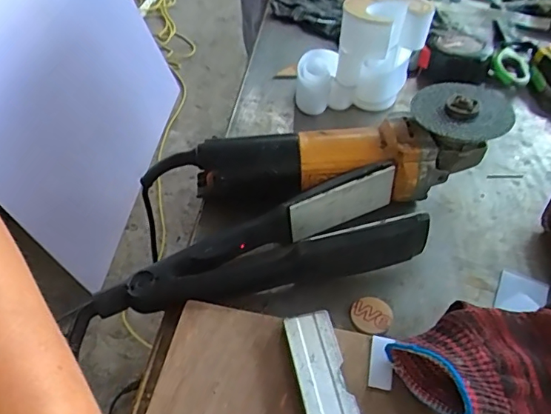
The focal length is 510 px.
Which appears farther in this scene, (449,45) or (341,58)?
(449,45)

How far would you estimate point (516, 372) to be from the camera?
0.354 m

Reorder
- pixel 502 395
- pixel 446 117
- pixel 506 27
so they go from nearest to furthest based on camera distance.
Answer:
pixel 502 395
pixel 446 117
pixel 506 27

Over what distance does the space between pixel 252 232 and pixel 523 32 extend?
57.6 centimetres

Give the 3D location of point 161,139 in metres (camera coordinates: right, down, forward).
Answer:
(-0.359, -0.212, 1.593)

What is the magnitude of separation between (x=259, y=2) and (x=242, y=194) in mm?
842

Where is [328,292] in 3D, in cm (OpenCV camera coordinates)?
(4.6, 7.4, 43.6)

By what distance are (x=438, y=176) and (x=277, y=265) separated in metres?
0.179

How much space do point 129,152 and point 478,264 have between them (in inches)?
50.00

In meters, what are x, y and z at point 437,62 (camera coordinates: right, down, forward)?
(0.202, -0.180, 0.633)

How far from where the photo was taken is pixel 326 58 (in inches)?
23.37

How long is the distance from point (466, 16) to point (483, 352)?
591 millimetres

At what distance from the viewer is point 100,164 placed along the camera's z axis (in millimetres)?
1508

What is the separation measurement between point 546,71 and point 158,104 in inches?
46.09

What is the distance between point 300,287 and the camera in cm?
43.0

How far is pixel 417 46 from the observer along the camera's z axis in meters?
0.566

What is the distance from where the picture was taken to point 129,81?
152.9 centimetres

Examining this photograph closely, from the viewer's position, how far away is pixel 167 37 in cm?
207.0

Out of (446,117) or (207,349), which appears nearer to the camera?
(207,349)

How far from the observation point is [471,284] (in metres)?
0.442

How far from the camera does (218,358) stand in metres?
0.365

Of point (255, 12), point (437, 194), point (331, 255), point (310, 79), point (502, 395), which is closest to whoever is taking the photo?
point (502, 395)

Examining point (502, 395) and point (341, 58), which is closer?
point (502, 395)
